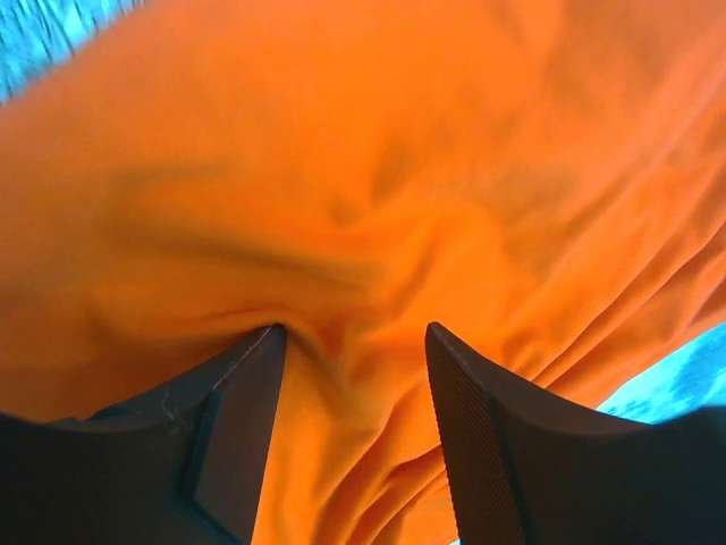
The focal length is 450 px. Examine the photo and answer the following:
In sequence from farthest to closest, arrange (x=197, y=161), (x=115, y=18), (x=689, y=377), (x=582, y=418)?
(x=689, y=377) > (x=197, y=161) > (x=115, y=18) > (x=582, y=418)

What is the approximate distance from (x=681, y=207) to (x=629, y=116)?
120mm

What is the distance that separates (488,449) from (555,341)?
17.9 cm

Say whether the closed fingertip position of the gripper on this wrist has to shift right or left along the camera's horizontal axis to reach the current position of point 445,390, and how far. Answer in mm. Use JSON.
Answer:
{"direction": "right", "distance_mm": 24}

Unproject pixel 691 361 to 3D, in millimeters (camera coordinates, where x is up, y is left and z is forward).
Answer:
(-78, -310, 404)

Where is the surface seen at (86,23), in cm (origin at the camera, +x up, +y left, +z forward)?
(5.2, 5.4, 9.0)

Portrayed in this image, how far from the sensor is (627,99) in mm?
150

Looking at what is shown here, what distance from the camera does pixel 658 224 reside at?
23.5 centimetres

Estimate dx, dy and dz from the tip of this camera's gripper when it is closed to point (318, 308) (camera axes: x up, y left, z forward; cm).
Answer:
(0.7, 1.1, 0.5)

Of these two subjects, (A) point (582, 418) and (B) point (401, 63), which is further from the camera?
(B) point (401, 63)

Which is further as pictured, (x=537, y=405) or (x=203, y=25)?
(x=203, y=25)

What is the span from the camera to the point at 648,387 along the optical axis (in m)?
0.375

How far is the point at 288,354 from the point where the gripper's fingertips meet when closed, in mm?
24

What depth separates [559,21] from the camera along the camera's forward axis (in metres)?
0.136

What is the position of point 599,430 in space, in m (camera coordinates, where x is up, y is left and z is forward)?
(-0.021, -0.034, 0.060)

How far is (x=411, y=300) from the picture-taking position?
0.173m

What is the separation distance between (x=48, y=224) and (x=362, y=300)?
0.317 feet

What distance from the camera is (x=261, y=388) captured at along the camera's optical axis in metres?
0.116

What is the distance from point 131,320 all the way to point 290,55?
0.082 metres

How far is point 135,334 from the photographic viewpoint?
0.407ft

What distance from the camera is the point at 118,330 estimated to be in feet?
0.397

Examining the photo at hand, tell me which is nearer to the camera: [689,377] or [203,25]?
[203,25]

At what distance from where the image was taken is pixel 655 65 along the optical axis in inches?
5.70

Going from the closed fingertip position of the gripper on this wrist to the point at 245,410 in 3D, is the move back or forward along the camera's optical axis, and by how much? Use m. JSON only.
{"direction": "back", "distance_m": 0.048}

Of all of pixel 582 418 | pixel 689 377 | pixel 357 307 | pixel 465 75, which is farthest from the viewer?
pixel 689 377

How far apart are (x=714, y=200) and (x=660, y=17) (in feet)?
0.528

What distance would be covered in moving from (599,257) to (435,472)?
0.456ft
